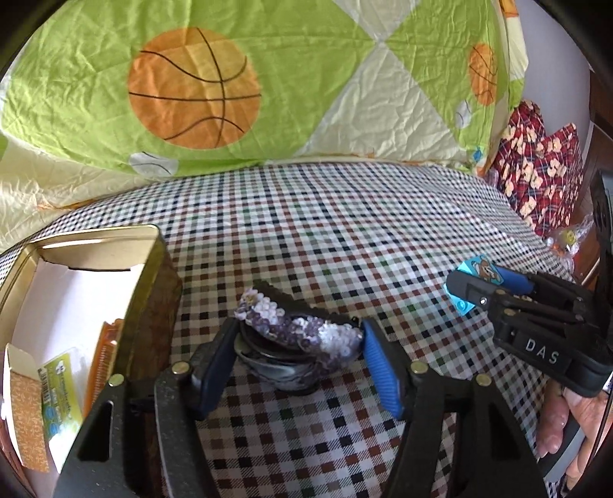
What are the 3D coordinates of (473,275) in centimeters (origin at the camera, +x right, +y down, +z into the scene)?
(12.3, 0.9, 13.3)

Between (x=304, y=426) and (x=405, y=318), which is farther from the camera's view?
(x=405, y=318)

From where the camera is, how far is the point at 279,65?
7.79 inches

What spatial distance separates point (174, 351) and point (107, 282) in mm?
95

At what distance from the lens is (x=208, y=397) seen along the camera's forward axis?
0.068m

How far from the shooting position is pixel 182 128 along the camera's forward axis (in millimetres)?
211

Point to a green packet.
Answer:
(63,387)

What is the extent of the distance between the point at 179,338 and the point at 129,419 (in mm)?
88

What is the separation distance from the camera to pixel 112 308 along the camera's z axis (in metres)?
0.134

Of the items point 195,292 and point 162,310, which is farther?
point 195,292

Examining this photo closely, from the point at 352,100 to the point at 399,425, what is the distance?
1.154 feet

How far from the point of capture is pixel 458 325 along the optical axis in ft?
0.502

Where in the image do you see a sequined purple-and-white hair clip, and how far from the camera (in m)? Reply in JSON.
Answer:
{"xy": [295, 326], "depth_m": 0.110}

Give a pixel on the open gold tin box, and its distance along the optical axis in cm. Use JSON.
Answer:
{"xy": [149, 276], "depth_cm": 11.2}

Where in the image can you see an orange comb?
[104, 364]

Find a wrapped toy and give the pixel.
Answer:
(567,238)

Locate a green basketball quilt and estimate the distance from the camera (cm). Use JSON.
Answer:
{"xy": [230, 84], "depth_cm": 19.7}

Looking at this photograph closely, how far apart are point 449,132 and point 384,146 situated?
173 mm

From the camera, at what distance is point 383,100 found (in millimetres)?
269

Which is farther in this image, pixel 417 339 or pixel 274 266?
pixel 274 266

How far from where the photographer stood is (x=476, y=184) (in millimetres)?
347

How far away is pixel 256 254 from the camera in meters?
0.194

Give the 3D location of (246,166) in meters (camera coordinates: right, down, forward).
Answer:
(-0.072, -0.130, 0.294)
